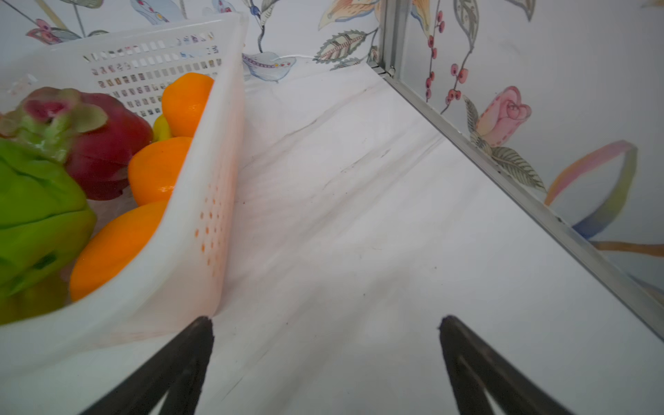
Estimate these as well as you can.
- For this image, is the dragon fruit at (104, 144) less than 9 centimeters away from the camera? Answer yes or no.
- no
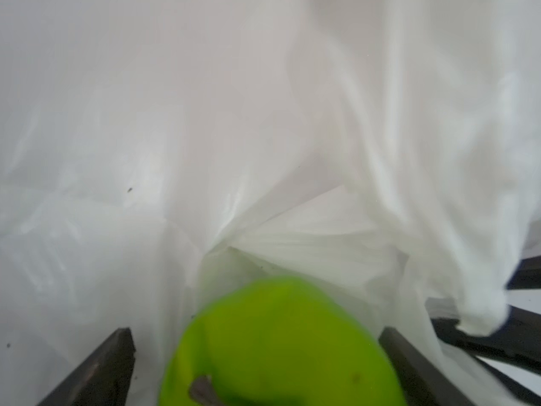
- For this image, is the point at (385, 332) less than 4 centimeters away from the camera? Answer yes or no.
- no
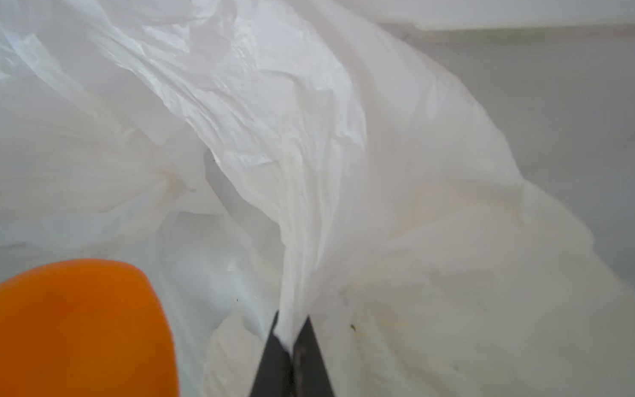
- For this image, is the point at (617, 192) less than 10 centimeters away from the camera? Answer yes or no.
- no
